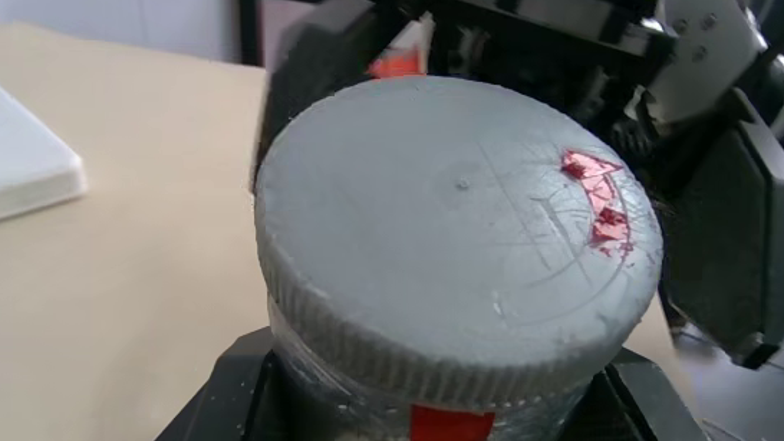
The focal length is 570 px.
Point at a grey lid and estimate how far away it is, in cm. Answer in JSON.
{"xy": [435, 260], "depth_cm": 6.2}
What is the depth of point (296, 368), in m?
0.070
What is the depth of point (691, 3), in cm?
21.2
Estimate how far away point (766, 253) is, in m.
0.098
